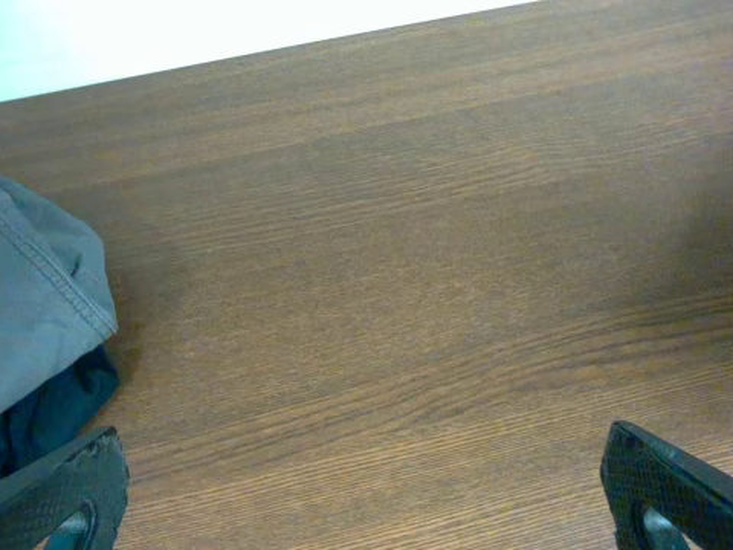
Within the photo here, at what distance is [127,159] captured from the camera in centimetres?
46.2

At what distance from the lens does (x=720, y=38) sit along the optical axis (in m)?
0.51

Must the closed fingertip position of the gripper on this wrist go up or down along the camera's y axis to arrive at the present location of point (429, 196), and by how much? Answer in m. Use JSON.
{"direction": "up", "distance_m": 0.101}

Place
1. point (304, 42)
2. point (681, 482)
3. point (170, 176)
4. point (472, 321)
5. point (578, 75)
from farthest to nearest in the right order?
1. point (304, 42)
2. point (578, 75)
3. point (170, 176)
4. point (472, 321)
5. point (681, 482)

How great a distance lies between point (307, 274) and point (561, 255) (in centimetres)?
19.7

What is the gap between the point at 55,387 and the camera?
0.31 metres

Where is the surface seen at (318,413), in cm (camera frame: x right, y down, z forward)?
(-3.2, 9.2, 32.9)

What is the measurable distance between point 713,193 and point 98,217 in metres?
0.52

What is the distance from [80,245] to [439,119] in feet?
1.05

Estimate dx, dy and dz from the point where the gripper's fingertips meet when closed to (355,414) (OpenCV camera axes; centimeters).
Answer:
(-0.7, 5.8, 23.2)

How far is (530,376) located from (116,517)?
0.29 m

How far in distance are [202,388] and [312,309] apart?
0.10 meters

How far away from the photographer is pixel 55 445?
31.0 centimetres

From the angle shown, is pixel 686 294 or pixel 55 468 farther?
pixel 686 294

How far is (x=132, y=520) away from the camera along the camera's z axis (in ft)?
0.99

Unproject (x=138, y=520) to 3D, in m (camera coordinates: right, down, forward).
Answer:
(-0.140, 0.150, 0.300)

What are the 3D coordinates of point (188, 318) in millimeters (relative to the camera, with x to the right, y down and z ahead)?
(-133, 33, 372)

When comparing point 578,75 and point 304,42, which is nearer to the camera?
point 578,75

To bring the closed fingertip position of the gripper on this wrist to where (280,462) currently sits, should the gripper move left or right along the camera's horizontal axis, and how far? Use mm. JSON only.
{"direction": "left", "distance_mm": 54}

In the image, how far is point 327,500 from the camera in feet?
0.99

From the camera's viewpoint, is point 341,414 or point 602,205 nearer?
point 341,414

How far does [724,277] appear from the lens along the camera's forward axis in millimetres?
366

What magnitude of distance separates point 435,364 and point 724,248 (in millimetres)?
246

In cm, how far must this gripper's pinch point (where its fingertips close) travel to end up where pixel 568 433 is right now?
26.4

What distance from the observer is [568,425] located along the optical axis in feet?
1.04

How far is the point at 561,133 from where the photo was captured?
452 mm

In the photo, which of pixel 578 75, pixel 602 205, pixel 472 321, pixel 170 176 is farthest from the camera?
pixel 578 75
